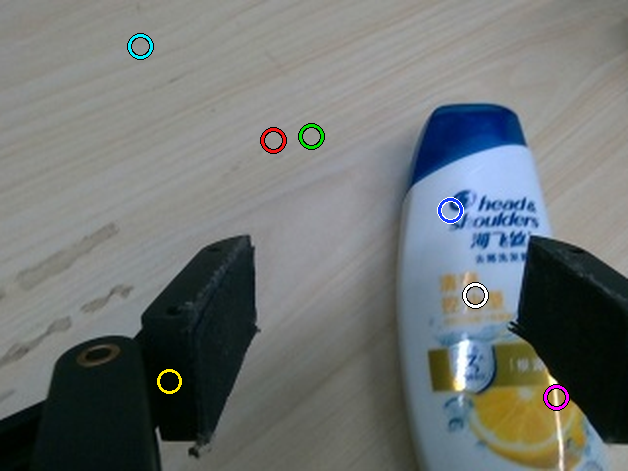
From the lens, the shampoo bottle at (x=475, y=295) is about 14 cm away.
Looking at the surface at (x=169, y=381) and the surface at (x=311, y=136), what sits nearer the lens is the surface at (x=169, y=381).
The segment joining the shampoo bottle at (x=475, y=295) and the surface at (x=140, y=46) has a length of 20 cm.
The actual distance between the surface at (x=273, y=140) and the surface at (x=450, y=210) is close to 9 cm.
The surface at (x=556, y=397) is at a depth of 12 cm.
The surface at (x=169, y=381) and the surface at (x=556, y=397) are 11 cm apart.
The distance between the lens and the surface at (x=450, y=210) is 15 cm.
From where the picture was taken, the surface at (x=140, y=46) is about 22 cm away.
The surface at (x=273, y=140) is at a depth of 20 cm.
